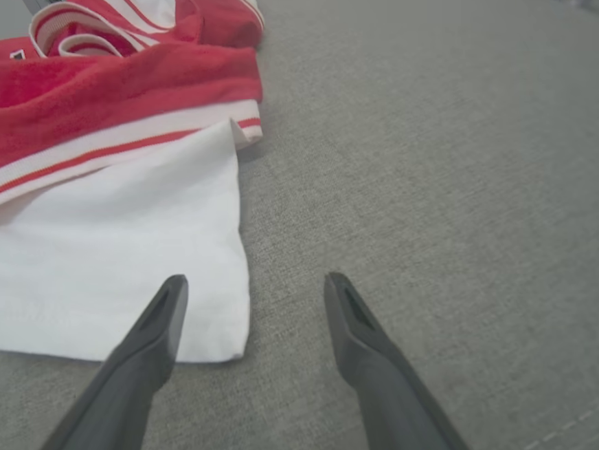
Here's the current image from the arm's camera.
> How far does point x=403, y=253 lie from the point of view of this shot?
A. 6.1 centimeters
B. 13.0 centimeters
B. 13.0 centimeters
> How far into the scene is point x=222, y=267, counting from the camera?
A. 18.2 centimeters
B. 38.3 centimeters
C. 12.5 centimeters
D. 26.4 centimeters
C. 12.5 centimeters
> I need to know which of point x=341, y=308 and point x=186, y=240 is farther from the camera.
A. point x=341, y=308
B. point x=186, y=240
B. point x=186, y=240
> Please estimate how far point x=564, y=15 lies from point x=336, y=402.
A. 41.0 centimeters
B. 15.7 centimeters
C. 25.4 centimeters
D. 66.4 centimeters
C. 25.4 centimeters
